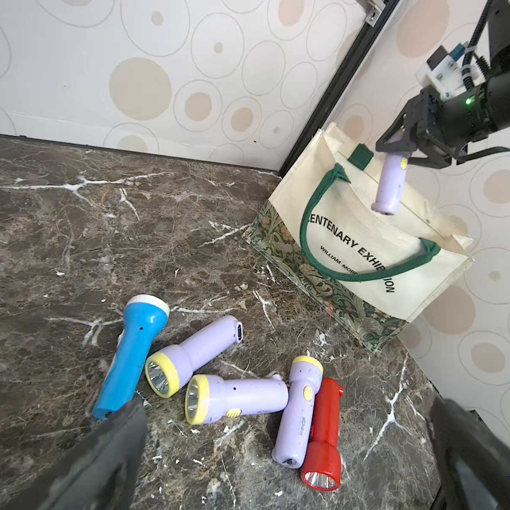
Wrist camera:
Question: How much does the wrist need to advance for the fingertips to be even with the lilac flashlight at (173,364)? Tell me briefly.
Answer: 155 millimetres from the fingertips.

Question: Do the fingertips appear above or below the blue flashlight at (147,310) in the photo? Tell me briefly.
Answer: In the photo, the fingertips are below the blue flashlight at (147,310).

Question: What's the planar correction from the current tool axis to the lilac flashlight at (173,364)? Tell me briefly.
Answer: You'd move 118 millimetres to the left and 141 millimetres down.

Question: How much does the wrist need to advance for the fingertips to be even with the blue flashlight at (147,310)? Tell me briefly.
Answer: 195 millimetres from the fingertips.

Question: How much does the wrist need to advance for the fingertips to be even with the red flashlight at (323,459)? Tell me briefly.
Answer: 128 millimetres from the fingertips.

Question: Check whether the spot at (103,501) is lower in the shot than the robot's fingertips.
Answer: Yes.

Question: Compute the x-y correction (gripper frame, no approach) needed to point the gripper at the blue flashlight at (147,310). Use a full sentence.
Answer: Move the gripper 154 millimetres to the left and 108 millimetres down.

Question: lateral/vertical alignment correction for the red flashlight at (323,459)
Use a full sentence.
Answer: The move is 41 millimetres to the right and 252 millimetres down.

